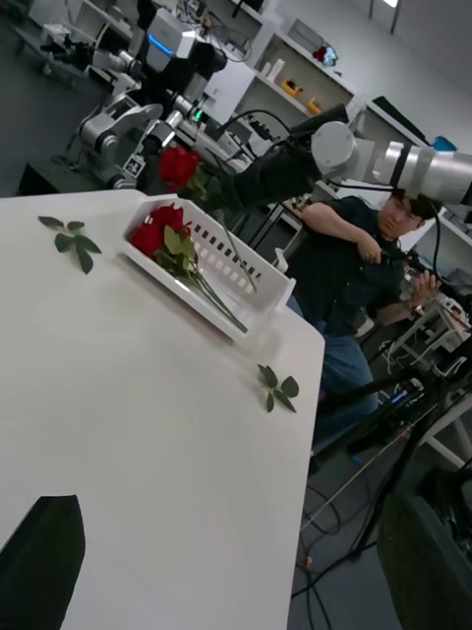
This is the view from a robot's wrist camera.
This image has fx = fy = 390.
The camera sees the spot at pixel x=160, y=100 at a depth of 2.1 m.
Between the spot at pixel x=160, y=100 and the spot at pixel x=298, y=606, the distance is 2.4 m.
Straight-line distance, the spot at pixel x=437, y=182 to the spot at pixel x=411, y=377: 0.9 m.
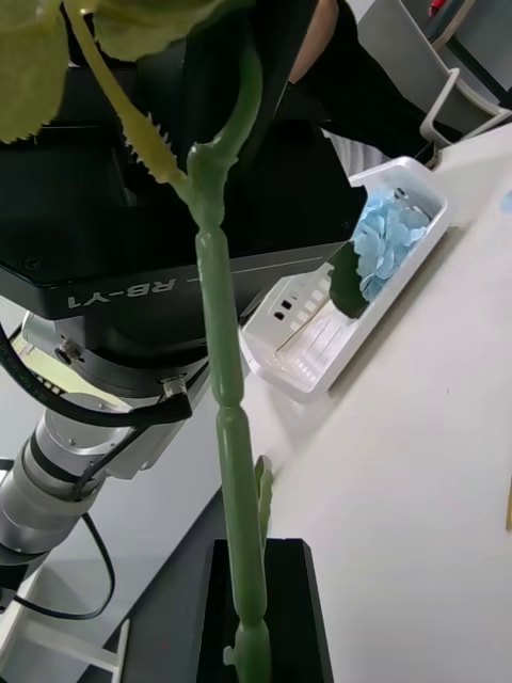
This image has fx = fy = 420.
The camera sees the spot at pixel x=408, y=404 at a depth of 0.5 m.
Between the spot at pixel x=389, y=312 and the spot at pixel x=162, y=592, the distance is 2.6 m.
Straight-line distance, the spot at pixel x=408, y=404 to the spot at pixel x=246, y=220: 0.4 m.
